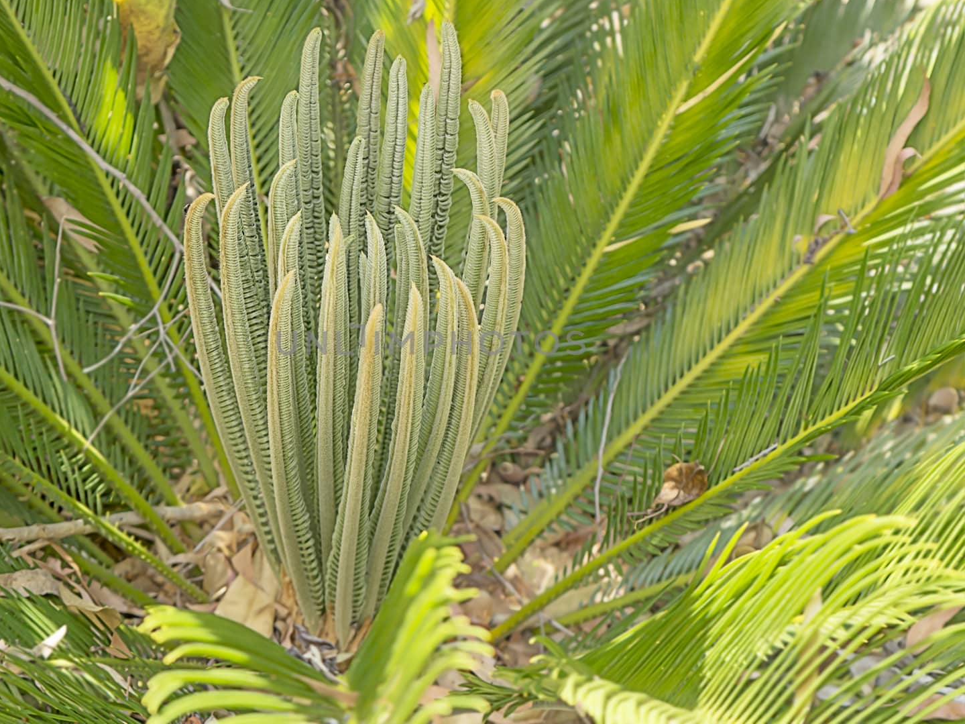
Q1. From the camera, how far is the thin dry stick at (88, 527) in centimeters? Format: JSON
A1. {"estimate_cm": 94.4}

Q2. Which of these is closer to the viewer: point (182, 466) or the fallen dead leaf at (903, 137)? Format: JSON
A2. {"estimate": "fallen dead leaf at (903, 137)"}

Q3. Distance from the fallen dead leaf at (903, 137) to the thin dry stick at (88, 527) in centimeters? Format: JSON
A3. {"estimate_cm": 60.4}

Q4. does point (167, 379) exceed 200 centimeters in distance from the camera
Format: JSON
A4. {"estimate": false}

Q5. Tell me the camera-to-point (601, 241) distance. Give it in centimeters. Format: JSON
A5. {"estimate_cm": 101.2}

